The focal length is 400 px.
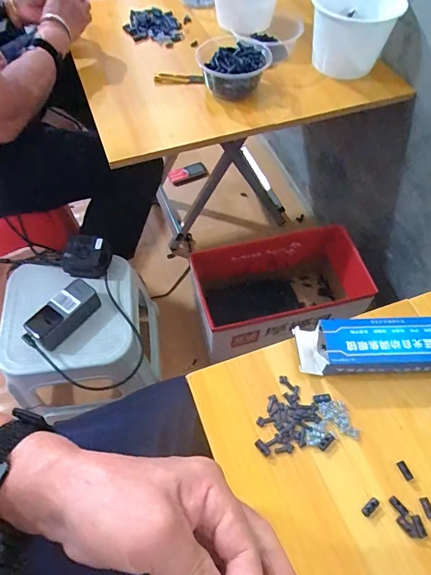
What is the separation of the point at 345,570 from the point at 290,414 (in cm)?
14.1

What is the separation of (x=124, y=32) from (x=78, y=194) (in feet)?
1.253

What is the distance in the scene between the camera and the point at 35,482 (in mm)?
222

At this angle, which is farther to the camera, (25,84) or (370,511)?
(25,84)

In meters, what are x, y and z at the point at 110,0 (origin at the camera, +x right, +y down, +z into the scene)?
(-0.250, -0.684, 0.944)

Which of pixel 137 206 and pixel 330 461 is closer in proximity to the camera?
pixel 330 461

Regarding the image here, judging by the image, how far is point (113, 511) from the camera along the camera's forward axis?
0.658ft

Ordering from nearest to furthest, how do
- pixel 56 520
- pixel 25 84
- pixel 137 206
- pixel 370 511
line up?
pixel 56 520
pixel 370 511
pixel 25 84
pixel 137 206

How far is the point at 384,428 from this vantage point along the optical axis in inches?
16.39

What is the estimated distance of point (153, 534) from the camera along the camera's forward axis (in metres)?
0.194

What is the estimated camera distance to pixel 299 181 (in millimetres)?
1362

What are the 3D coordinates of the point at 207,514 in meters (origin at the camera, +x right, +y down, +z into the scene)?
(-0.004, 0.122, 0.213)

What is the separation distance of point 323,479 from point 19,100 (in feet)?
2.528

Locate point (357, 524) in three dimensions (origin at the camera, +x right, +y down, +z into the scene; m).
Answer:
(0.133, 0.222, 0.371)

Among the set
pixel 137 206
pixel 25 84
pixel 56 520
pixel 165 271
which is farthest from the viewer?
pixel 165 271

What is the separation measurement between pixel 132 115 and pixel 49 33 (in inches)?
9.39

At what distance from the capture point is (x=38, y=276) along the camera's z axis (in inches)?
32.66

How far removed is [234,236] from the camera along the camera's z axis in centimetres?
123.7

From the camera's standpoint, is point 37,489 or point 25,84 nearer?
point 37,489

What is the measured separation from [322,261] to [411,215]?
24.1cm

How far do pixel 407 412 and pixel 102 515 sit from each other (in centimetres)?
35.3

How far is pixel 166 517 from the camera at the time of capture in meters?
0.197

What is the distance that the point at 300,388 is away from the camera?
1.457ft
